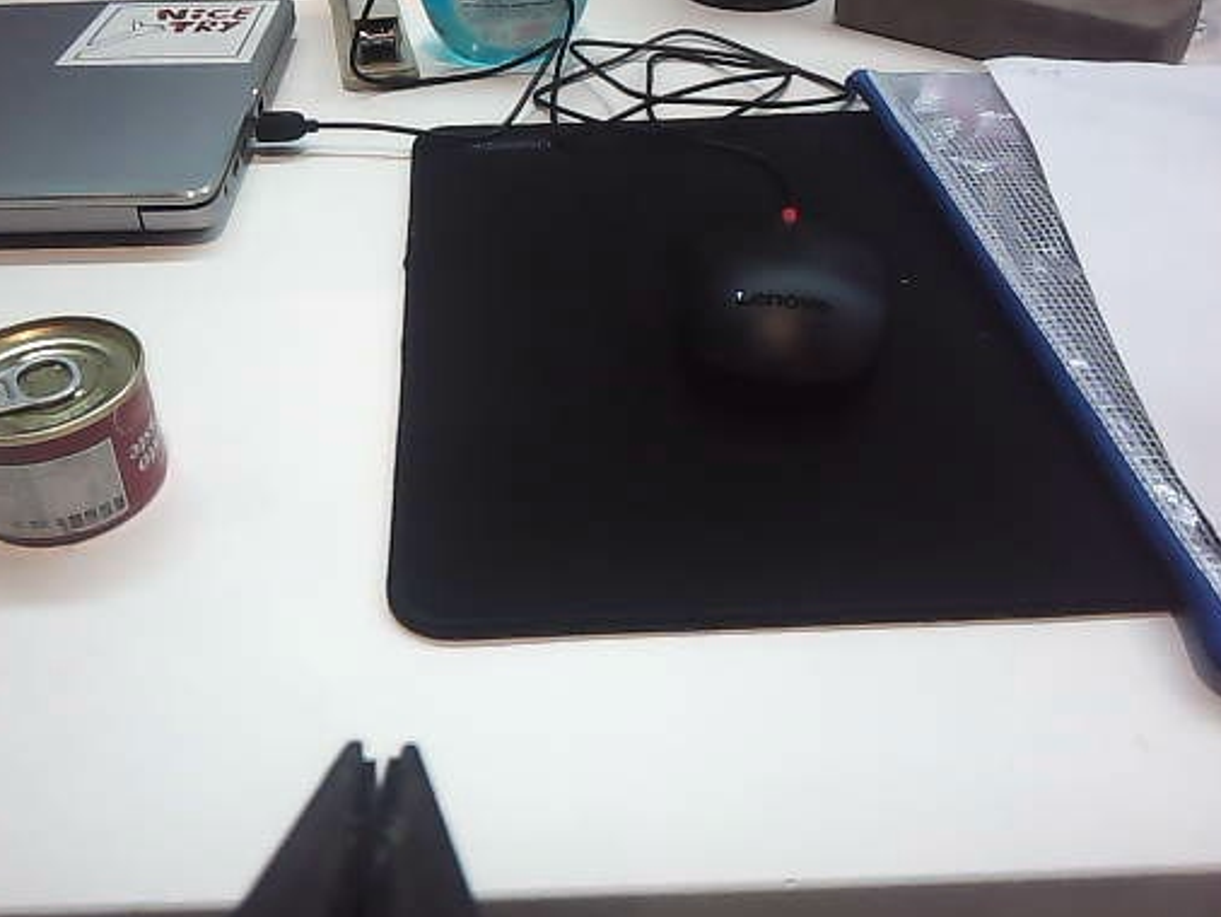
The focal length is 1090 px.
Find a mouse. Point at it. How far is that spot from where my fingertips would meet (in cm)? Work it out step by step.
Where the fingertips would meet: at (384, 790), depth ≈ 9.6 cm
Mouse: at (787, 295), depth ≈ 32.2 cm
Forward = object depth - fingertip depth = 32.2 - 9.6 = 22.6 cm
Right of the fingertips ≈ 9.7 cm
Down from the fingertips ≈ -5.7 cm
Total distance = √(forward² + right² + down²) = √(22.6² + 9.7² + (-5.7)²) = 25.2 cm
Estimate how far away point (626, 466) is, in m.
0.303
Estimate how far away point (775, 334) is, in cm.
31.5
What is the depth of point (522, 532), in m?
0.285
